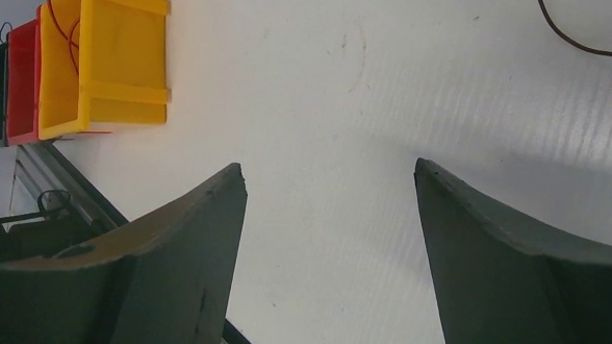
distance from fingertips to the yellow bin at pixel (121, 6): 0.31 meters.
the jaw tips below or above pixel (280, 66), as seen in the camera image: Below.
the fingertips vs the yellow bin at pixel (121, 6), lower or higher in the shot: Lower.
